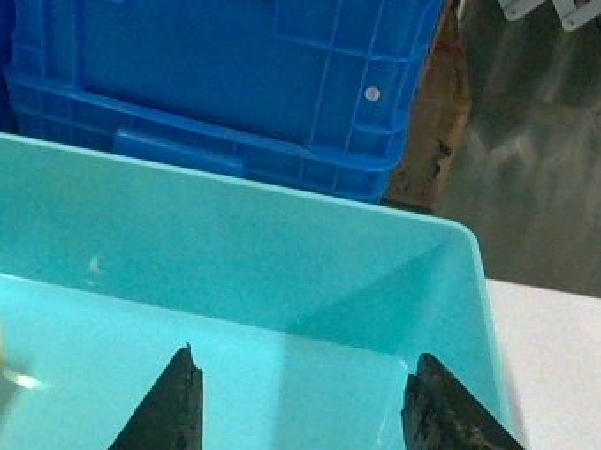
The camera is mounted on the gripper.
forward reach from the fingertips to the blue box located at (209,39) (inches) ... 16.3
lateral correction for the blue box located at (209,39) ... left
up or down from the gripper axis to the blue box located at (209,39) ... down
